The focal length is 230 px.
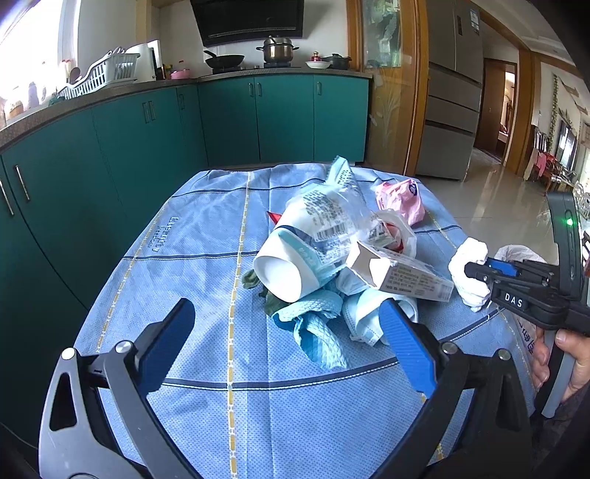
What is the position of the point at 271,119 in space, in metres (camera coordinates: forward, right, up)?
(1.503, -0.103, 0.864)

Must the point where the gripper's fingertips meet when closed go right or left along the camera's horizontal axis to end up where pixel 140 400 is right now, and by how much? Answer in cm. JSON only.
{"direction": "left", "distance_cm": 4.1}

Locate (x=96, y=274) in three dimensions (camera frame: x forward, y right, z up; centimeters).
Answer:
(52.4, -60.0, -11.9)

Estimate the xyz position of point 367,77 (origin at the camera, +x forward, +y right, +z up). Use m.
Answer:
(1.297, 0.607, 1.180)

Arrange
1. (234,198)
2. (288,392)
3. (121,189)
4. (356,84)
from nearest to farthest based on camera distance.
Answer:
(288,392) < (234,198) < (121,189) < (356,84)

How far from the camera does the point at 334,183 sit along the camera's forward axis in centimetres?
18.9

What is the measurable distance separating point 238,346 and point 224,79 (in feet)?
5.56

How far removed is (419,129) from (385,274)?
137.3 centimetres

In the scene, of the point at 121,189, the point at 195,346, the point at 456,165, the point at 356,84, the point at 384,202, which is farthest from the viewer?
the point at 456,165

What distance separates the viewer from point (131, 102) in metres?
0.64

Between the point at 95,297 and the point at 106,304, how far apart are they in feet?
1.63

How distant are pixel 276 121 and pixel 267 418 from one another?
5.589 ft

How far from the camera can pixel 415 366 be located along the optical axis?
6.6cm

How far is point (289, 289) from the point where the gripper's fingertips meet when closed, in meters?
0.06

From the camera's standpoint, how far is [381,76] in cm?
117.3

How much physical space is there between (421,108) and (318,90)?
73.6 centimetres

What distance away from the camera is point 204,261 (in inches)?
10.63

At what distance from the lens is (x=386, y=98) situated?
1.19 metres

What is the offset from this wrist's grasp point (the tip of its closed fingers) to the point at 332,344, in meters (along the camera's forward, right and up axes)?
(0.009, 0.031, -0.038)

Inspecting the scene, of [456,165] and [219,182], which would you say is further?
[456,165]

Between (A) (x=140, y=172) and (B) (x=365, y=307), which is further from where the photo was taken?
(A) (x=140, y=172)

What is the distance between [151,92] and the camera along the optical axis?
765mm

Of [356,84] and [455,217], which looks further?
[356,84]

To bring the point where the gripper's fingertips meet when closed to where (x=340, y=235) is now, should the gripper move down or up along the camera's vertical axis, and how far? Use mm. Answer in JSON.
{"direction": "up", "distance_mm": 36}

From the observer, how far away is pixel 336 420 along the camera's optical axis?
12.8 cm

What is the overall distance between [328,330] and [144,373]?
0.399 ft

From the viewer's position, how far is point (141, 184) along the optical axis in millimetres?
801
